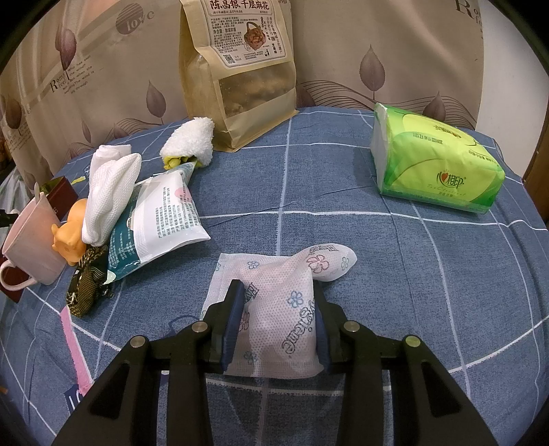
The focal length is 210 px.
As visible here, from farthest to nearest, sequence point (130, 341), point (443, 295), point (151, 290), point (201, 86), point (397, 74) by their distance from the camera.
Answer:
point (397, 74)
point (201, 86)
point (151, 290)
point (443, 295)
point (130, 341)

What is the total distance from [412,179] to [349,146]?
0.108 m

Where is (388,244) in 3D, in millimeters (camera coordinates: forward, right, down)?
(139, 84, 9)

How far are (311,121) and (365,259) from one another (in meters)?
0.241

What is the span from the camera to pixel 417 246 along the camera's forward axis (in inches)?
5.29

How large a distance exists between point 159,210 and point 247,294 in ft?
0.298

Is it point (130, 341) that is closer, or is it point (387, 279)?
point (130, 341)

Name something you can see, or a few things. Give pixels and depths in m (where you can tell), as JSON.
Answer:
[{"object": "white flower-printed sachet", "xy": [285, 305], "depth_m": 0.092}, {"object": "blue checked table", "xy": [429, 292], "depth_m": 0.111}, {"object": "white rolled towel", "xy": [192, 141], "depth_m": 0.197}, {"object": "white mesh cloth", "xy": [110, 192]}]

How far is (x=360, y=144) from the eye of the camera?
232mm

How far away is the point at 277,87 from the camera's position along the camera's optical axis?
25.5cm

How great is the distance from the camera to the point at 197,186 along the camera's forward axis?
0.207 metres

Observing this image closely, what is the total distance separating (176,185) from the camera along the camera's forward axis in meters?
0.155

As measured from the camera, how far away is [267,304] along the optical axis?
0.097 meters

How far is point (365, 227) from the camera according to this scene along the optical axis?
151mm

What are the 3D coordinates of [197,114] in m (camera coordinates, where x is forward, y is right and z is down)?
(0.225, -0.096, -0.150)

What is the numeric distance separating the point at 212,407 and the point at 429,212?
21.9cm

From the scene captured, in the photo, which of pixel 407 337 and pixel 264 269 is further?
pixel 264 269

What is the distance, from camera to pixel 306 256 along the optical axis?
11.5 cm
